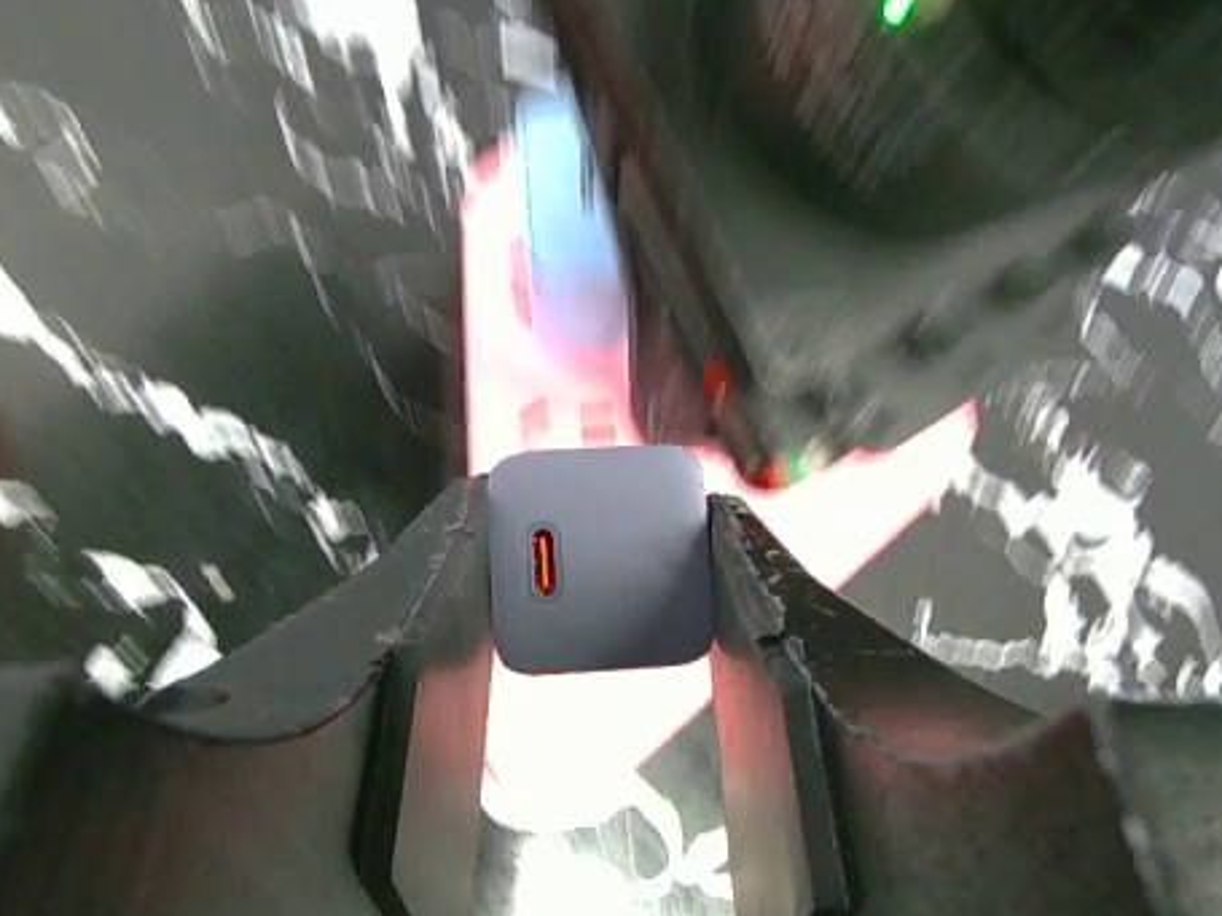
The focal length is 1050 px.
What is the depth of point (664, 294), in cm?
14.3
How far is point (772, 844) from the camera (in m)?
0.092
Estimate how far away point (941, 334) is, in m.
0.141
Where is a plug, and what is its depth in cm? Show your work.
Position in the image: (597, 570)
Opposite edges: (593, 450), (607, 669)
Size in pixels = √((607 - 593)² + (669 - 450)²) = 219 px
True size ≈ 2.8 cm
Depth = focal length × true size / size in pixels = 1050 × 2.8 / 219 = 13.4 cm
